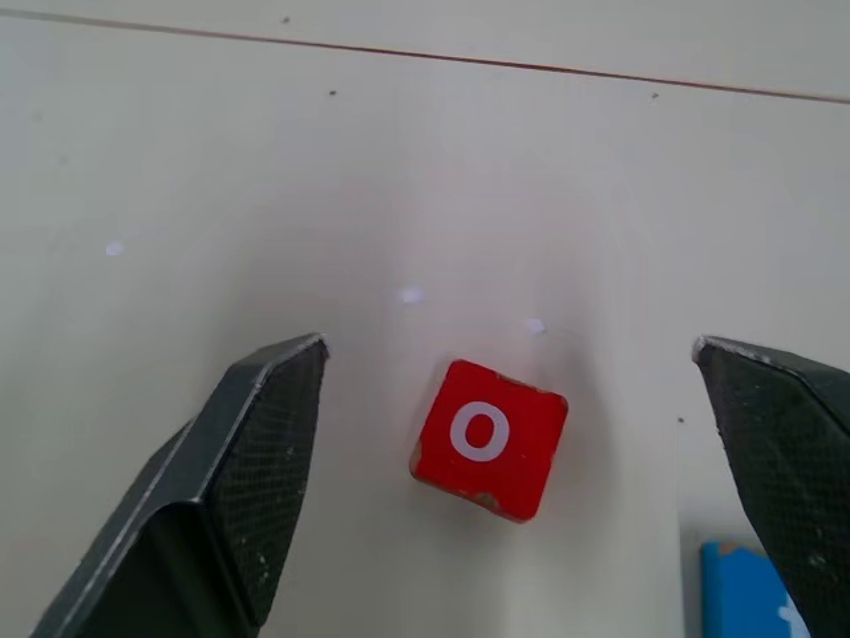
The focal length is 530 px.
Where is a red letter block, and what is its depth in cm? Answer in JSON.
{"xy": [492, 432], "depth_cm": 11.8}
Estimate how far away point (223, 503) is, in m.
0.062
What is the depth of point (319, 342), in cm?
9.8
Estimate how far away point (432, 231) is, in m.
0.148
